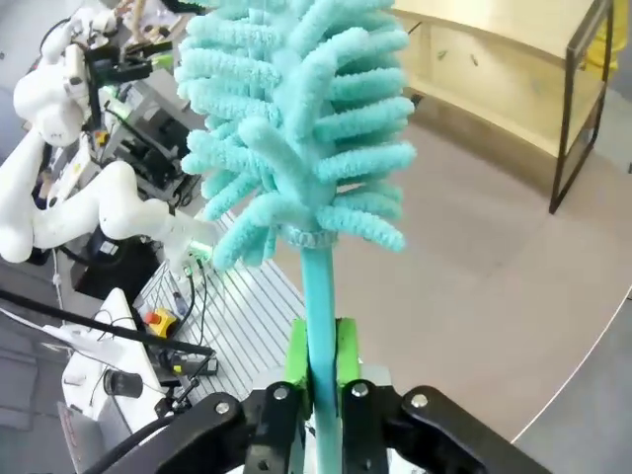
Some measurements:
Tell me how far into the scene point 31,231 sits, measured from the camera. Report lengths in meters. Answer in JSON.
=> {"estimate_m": 0.755}
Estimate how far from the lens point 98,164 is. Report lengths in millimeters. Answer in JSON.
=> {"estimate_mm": 2037}
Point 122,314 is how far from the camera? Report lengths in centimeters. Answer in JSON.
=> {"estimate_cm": 108.2}
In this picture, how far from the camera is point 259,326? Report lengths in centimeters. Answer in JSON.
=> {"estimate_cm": 92.8}
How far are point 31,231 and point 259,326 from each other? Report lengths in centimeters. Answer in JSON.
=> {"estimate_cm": 69.8}
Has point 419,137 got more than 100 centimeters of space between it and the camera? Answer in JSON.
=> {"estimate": false}
